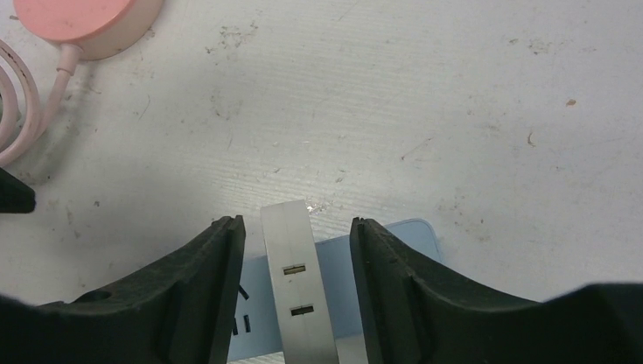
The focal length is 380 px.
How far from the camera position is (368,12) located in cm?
23.6

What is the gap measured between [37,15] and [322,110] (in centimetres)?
20.2

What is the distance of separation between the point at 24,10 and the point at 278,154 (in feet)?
0.670

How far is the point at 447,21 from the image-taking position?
0.226 metres

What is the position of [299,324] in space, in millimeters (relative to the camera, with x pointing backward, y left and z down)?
(-117, 7, 44)

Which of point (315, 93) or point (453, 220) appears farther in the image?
point (315, 93)

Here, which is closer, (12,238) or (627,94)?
(627,94)

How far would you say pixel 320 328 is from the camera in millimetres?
116

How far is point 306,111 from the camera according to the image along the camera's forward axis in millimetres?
227

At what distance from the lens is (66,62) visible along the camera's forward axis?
0.238 m

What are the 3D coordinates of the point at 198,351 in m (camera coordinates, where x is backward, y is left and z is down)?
(-0.090, 0.030, 0.041)

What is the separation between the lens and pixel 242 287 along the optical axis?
179 mm

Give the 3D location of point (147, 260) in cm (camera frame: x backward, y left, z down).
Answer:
(-21.9, 10.3, 4.6)

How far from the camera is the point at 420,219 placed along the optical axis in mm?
176

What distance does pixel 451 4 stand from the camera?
0.228m

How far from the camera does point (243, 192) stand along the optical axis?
0.722 ft

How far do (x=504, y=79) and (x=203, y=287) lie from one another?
0.636 feet

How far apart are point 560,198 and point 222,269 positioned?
0.551 feet

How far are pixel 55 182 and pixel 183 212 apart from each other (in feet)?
0.325

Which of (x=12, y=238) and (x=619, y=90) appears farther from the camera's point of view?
(x=12, y=238)

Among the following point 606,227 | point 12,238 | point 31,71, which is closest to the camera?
point 606,227

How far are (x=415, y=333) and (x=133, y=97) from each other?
245 millimetres

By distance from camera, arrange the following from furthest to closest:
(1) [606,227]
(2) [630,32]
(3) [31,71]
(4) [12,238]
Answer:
(3) [31,71]
(4) [12,238]
(2) [630,32]
(1) [606,227]
